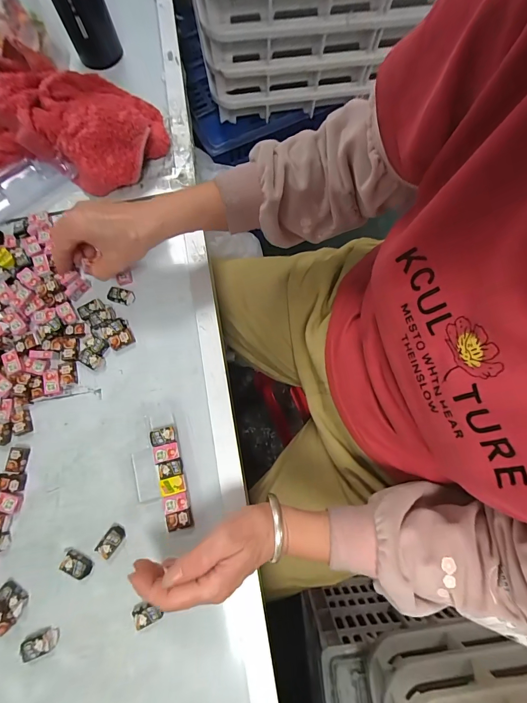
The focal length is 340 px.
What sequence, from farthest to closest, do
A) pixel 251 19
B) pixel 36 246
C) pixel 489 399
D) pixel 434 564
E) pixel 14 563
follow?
1. pixel 251 19
2. pixel 36 246
3. pixel 14 563
4. pixel 434 564
5. pixel 489 399

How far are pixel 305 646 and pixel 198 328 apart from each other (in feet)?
3.40

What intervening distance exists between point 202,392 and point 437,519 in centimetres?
25.7

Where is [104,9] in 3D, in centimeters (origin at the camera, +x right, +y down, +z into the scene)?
(-20.8, -44.6, 44.2)

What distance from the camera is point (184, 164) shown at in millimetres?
450

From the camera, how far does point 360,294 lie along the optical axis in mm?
390

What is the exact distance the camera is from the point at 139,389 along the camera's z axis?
1.257ft

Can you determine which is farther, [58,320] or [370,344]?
[58,320]

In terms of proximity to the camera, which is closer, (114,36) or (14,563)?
(14,563)

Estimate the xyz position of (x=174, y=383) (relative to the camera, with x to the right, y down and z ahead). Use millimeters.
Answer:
(-101, 36, 386)

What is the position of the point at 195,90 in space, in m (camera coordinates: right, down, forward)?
(-0.154, -0.591, 0.770)

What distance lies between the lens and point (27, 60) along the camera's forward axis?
1.408ft

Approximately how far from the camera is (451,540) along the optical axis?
0.28 metres

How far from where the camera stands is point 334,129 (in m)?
0.31

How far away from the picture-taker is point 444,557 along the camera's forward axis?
0.890 feet

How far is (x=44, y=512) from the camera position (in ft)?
1.15

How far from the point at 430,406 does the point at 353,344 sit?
0.13 metres

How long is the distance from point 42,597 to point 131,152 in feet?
1.62

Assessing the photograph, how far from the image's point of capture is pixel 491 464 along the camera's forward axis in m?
0.21

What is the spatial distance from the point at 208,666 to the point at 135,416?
247 mm

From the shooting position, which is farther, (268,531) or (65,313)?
(65,313)

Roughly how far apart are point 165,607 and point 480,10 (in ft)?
1.37

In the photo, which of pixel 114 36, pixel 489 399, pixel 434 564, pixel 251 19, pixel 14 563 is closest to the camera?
pixel 489 399
